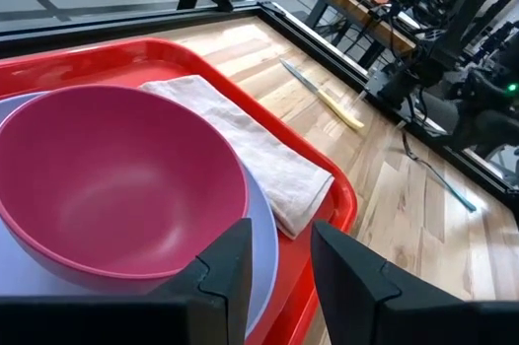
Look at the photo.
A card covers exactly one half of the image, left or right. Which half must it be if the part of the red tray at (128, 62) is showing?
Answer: Right
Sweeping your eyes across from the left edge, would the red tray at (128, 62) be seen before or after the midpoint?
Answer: Before
